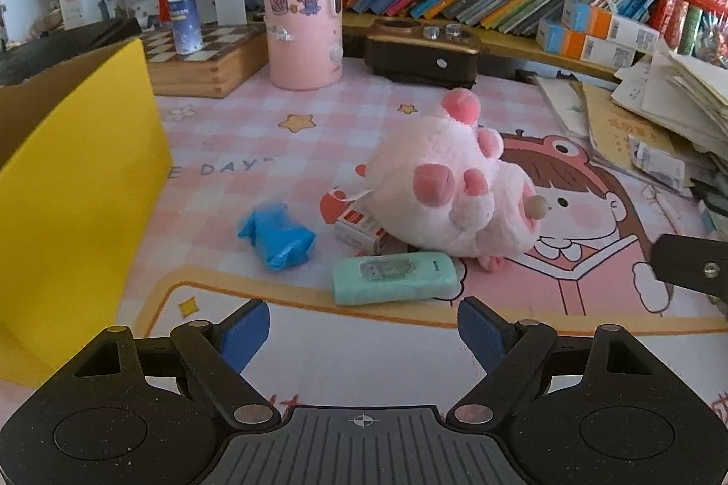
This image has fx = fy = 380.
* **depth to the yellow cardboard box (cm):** 14.3
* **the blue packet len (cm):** 4.2
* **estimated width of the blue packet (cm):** 2.8
